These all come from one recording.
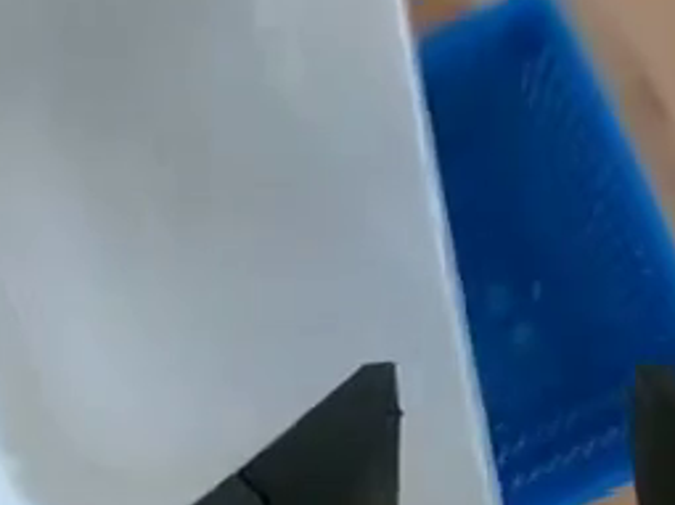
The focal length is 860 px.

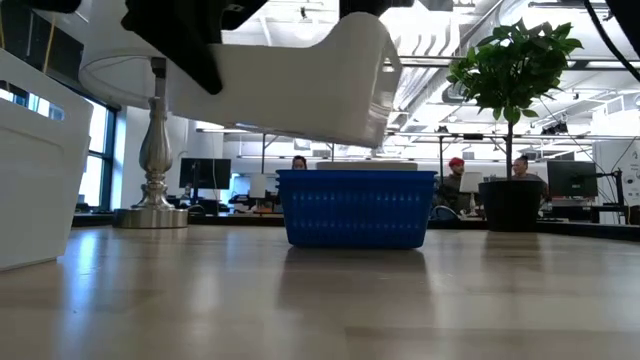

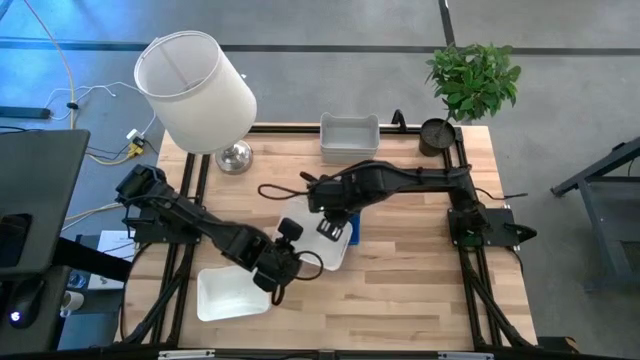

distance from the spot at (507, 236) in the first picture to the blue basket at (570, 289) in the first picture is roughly 3.1 cm
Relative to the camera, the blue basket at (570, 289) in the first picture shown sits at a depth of 31.9 cm.
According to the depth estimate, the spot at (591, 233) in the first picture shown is 31.5 cm from the camera.
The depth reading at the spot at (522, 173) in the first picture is 31.9 cm.
